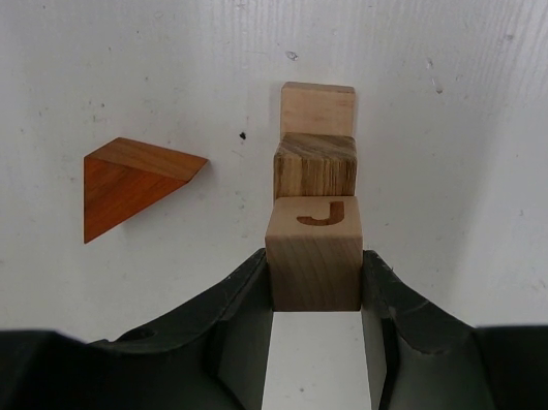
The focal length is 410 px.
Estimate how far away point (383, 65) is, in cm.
16.7
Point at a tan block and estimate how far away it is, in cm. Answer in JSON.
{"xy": [313, 240], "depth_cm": 12.2}
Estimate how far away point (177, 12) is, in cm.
15.9
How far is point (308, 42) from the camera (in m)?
0.16
